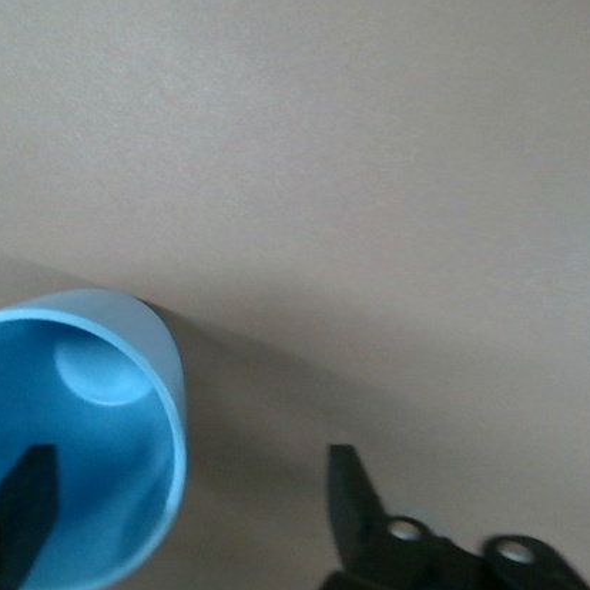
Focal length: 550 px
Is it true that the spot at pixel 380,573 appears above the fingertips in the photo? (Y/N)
N.
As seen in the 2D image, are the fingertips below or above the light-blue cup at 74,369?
Below.
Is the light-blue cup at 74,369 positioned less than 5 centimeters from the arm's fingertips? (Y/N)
N.
